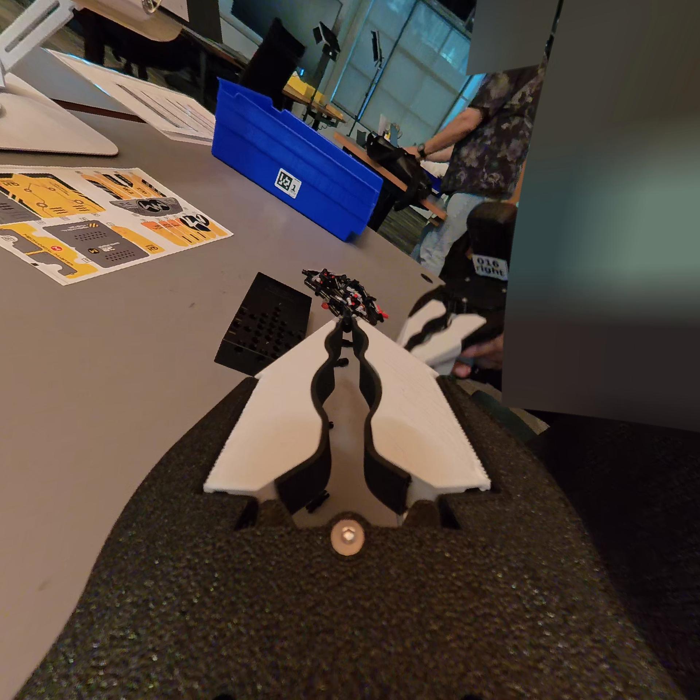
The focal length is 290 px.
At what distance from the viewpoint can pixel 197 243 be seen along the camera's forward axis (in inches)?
11.80

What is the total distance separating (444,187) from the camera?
1662 mm

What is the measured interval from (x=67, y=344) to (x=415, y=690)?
0.714 ft

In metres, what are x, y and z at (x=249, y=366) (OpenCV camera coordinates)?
(-0.073, 0.012, 0.212)

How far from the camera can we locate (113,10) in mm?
243

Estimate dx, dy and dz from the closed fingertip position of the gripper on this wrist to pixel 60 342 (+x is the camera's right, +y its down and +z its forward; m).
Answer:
(-0.163, 0.010, 0.012)

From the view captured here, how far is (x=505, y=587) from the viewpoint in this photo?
0.151 ft

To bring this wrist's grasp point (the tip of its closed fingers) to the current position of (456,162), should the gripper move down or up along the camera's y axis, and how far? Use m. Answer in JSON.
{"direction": "up", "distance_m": 0.992}

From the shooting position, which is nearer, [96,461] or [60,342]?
[96,461]

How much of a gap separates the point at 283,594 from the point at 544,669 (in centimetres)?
3.7

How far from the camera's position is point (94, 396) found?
0.510 feet

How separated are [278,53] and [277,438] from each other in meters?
2.465

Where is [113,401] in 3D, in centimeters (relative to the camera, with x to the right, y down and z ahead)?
(-12.8, 2.8, 15.9)

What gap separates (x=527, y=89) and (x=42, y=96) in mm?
1818

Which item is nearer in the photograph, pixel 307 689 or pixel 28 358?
pixel 307 689

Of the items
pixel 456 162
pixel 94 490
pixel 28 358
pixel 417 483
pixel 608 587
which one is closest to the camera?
pixel 417 483

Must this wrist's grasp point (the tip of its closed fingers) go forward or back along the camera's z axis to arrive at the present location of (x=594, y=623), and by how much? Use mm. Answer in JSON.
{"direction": "back", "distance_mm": 107}

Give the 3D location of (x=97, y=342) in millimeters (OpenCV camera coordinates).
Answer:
(-151, -4, 176)

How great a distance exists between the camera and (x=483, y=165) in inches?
58.57

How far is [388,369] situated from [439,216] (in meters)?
1.819

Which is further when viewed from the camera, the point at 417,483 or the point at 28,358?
the point at 28,358

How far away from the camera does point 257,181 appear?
19.96 inches

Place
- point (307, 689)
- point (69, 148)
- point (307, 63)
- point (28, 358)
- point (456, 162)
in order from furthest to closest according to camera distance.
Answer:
point (307, 63) > point (456, 162) > point (69, 148) > point (28, 358) > point (307, 689)

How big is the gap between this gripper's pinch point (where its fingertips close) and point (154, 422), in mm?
121

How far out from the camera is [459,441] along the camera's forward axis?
74 millimetres

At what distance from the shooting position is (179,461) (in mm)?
69

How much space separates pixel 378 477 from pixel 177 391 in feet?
0.517
